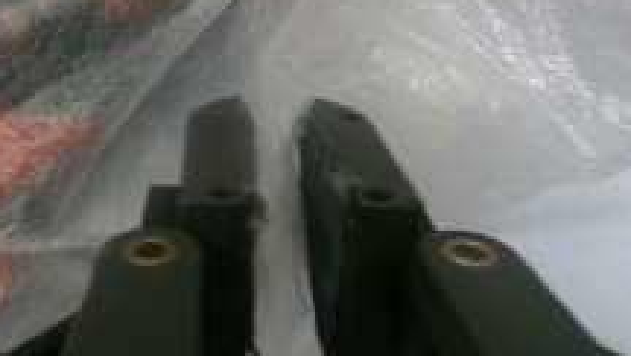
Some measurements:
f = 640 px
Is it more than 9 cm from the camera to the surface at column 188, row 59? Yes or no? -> yes
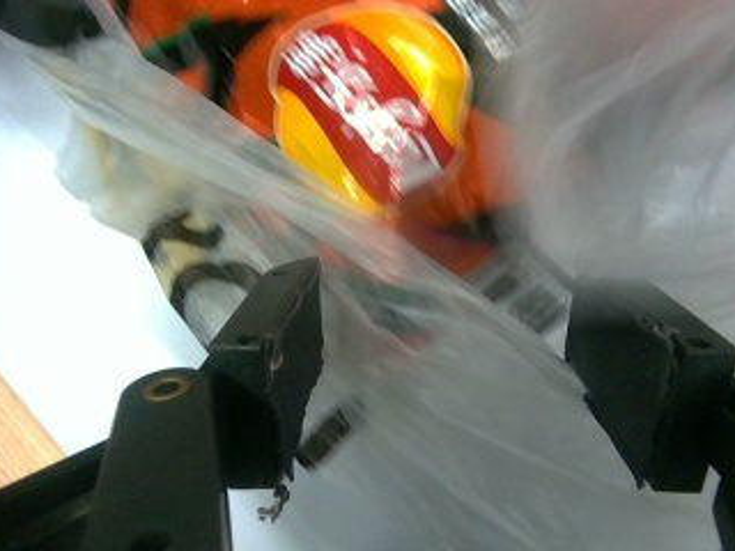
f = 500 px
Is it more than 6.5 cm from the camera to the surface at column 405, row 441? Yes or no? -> yes
